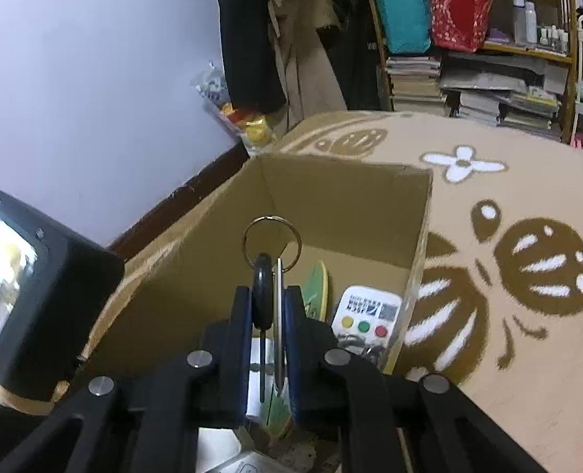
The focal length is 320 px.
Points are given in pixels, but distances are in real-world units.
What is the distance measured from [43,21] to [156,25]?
0.413 metres

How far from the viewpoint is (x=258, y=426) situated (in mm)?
190

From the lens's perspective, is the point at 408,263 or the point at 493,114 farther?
the point at 493,114

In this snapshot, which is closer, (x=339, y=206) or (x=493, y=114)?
(x=339, y=206)

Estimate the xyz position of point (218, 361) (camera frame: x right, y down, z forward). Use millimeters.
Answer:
(-18, 33, 77)

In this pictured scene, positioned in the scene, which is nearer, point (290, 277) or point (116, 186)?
point (290, 277)

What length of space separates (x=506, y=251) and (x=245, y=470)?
0.278m

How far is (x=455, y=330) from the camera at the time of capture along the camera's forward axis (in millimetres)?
224

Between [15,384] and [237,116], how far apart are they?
3.758ft

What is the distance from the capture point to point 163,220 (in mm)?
1179

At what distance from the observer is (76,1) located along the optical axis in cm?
63.6

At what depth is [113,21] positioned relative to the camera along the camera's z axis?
2.500 ft

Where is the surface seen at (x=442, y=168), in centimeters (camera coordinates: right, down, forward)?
(18.8, -8.1, 36.1)

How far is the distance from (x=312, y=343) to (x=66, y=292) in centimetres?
7.3

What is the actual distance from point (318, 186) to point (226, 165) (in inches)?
44.98

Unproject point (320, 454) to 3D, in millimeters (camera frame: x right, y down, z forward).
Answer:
(20, 135, 165)

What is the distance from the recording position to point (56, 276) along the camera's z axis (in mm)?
72

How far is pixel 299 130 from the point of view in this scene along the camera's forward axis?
1.861ft

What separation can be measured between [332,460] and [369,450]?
0.488ft

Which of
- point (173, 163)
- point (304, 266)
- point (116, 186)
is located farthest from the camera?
point (173, 163)

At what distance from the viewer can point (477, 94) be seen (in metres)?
0.868

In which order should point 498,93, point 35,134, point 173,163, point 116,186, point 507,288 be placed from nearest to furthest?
point 507,288, point 35,134, point 498,93, point 116,186, point 173,163

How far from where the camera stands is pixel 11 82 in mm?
598
